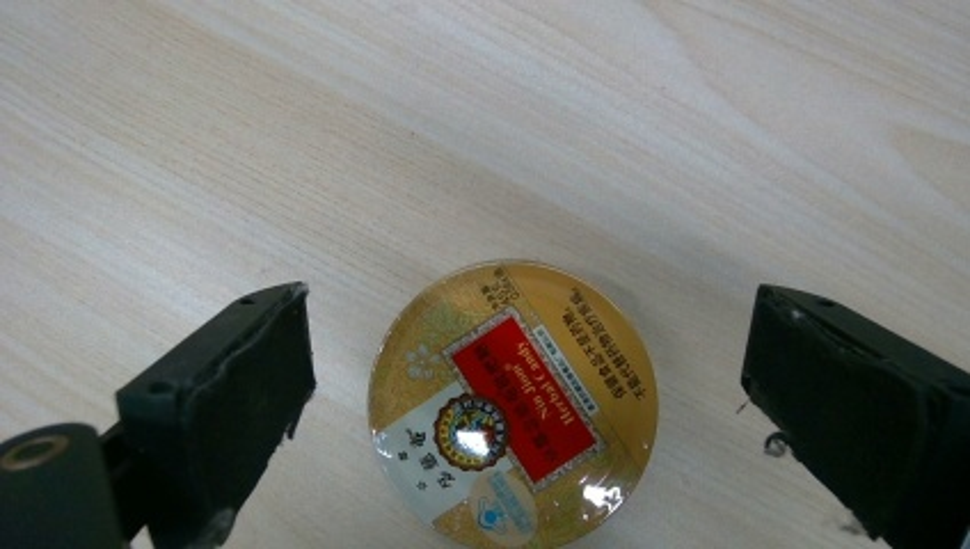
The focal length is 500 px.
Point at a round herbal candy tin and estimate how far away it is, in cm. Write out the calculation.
Position in the image: (513, 394)
Endpoints: (369, 403), (655, 403)
Size in pixels = 655 - 369 = 286 px
Physical size ≈ 7.0 cm
Distance from the camera = focal length · physical size / size in pixels = 500 · 7.0 / 286 = 12.2 cm
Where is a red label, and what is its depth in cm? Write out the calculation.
Position in the image: (499, 362)
Endpoints: (481, 337), (565, 462)
Size in pixels = √((565 - 481)² + (462 - 337)²) = 151 px
Physical size ≈ 3.7 cm
Distance from the camera = focal length · physical size / size in pixels = 500 · 3.7 / 151 = 12.3 cm
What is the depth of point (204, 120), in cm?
15.1
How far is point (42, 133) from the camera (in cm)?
15.3
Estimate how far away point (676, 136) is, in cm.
14.6
